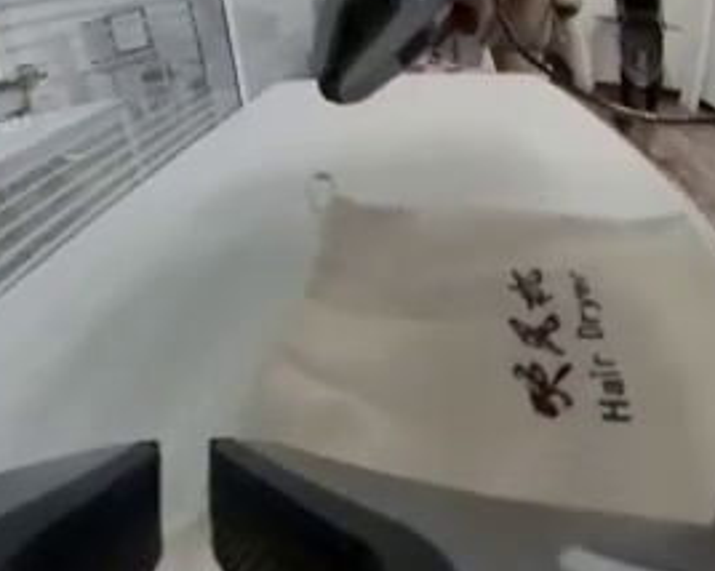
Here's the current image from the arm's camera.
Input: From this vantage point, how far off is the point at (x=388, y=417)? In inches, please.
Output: About 7.7 inches.
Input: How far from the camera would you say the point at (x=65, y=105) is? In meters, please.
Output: About 0.320 meters.
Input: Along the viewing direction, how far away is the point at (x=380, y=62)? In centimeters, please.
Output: About 26.7 centimeters.
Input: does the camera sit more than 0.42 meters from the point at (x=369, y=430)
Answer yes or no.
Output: No.
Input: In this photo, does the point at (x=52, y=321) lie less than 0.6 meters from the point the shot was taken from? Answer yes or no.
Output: Yes.
